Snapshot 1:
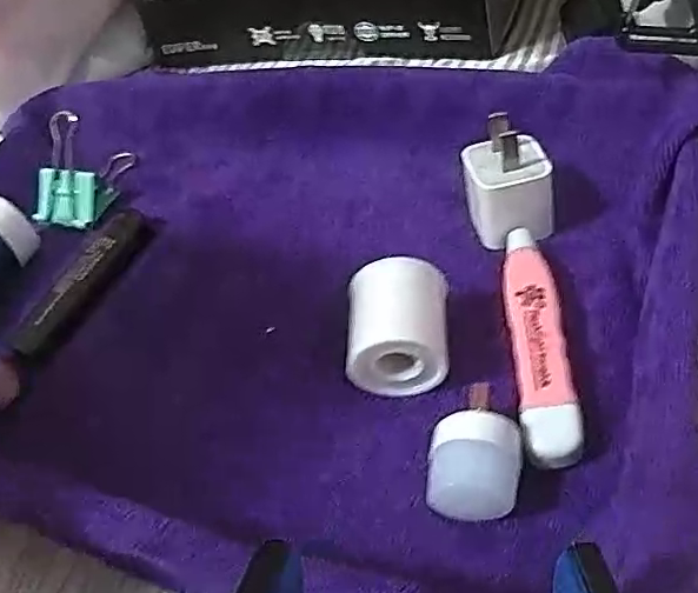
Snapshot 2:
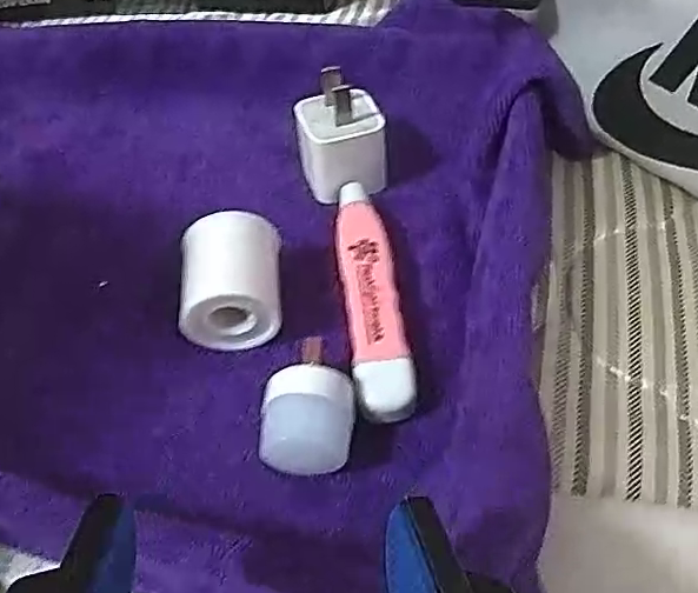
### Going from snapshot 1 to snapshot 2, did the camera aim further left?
no

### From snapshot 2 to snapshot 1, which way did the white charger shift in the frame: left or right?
right

